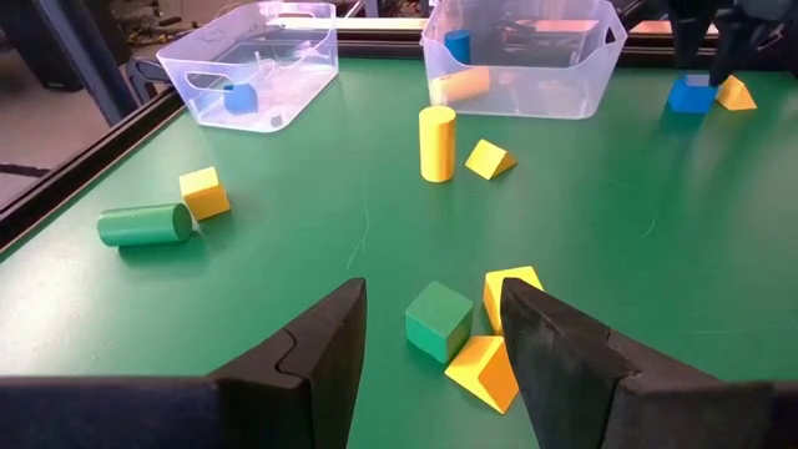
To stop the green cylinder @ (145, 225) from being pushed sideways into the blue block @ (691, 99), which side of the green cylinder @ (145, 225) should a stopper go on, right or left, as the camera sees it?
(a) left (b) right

b

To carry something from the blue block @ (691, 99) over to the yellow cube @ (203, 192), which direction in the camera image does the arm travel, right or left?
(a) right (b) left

b

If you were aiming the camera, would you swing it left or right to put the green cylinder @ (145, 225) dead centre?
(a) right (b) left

b

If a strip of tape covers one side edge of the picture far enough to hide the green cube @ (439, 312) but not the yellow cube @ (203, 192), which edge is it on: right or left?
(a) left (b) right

b

